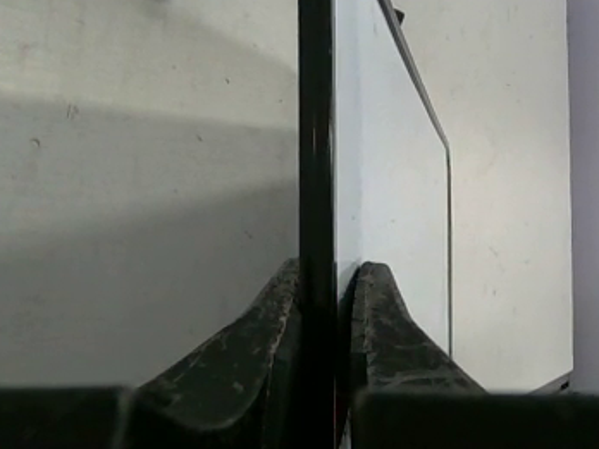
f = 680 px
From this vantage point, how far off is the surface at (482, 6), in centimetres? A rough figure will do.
58
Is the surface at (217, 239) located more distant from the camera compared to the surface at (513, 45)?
no
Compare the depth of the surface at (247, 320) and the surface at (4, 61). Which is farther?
surface at (4, 61)
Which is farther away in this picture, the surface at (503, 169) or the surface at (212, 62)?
surface at (503, 169)
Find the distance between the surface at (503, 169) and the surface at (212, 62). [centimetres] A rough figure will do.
37
